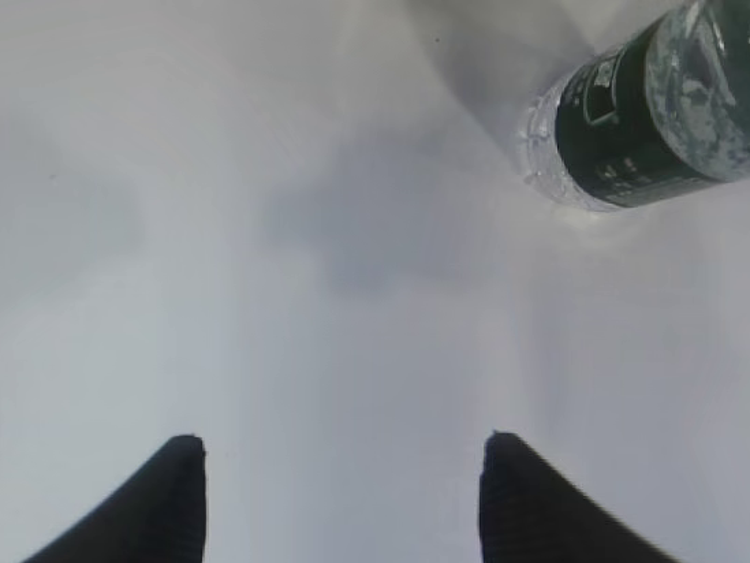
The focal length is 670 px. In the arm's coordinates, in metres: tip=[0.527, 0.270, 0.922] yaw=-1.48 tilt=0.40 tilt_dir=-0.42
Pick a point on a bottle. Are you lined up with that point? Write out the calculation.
Bottle: at (661, 119)
Spot straight below the gripper: (266, 384)
Error right in the picture ≈ 0.102 m
Error up in the picture ≈ 0.084 m
Picture right, in the arm's axes = (cos(yaw), sin(yaw)) = (cos(-1.48), sin(-1.48)) = (0.091, -0.996)
Picture up, in the arm's axes = (-sin(yaw), cos(yaw)) = (0.996, 0.091)
Move = error right × picture right + error up × picture up = 0.102 × (0.091, -0.996) + 0.084 × (0.996, 0.091) = (0.093, -0.094) m
New position = tip + move = (0.527, 0.270) + (0.093, -0.094) = (0.620, 0.176) m
Distance to move = √(0.093² + (-0.094)²) = 0.132 m
Lined up (within 0.02 m)? 0.132 ≥ 0.02, so no
